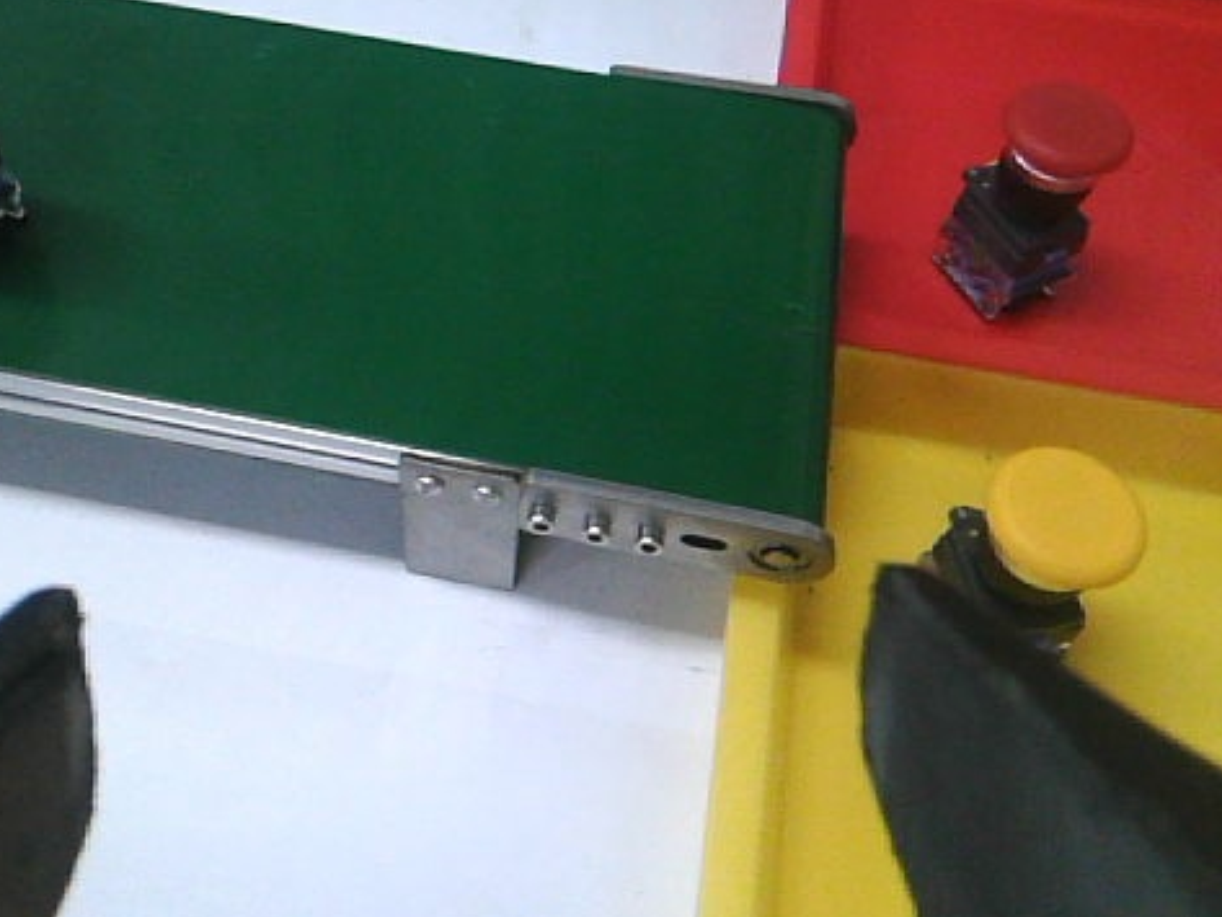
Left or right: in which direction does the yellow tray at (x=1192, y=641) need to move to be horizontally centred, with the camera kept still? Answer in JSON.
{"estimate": "left"}
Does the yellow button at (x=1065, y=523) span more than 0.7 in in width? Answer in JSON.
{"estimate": true}
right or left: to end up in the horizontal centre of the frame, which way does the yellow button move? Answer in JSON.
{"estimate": "left"}
